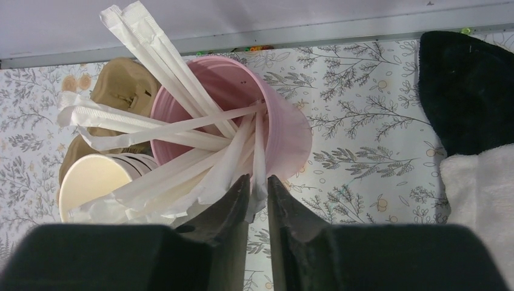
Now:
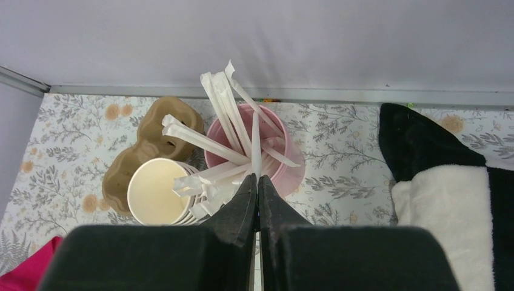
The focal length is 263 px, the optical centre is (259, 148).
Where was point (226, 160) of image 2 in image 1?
[190, 148]
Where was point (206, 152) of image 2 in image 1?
[154, 141]
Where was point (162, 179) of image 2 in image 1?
[100, 184]
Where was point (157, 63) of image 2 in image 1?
[93, 11]
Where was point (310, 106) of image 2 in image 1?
[314, 50]
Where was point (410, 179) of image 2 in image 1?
[477, 153]
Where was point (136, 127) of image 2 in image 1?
hidden
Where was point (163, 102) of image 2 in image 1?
[114, 68]
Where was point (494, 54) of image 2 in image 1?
out of view
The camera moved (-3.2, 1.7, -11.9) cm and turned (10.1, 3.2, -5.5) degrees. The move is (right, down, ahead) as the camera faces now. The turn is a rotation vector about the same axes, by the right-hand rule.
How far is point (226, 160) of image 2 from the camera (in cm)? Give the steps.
Same point in image 1: (190, 148)
Lens distortion: small
With the camera's turn undone = (190, 148) rotated by (-10.1, -3.2, 5.5) degrees = (171, 188)
Shift in x = 171 - 226 = -55 px
Pixels from centre = 171 - 259 = -88 px
Depth = (focal length * move right - pixels from centre * move ahead) / shift = (263 * (-3.2) - (-88) * (-11.9)) / (-55) = (-841.6 - 1047.2) / (-55) = -1888.8 / (-55) = 34.3 cm
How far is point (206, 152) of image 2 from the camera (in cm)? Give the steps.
Same point in image 1: (154, 141)
Lens distortion: small
With the camera's turn undone = (154, 141) rotated by (-10.1, -3.2, 5.5) degrees = (135, 177)
Shift in x = 135 - 206 = -71 px
Pixels from centre = 135 - 259 = -124 px
Depth = (focal length * move right - pixels from centre * move ahead) / shift = (263 * (-3.2) - (-124) * (-11.9)) / (-71) = (-841.6 - 1475.6) / (-71) = -2317.2 / (-71) = 32.6 cm
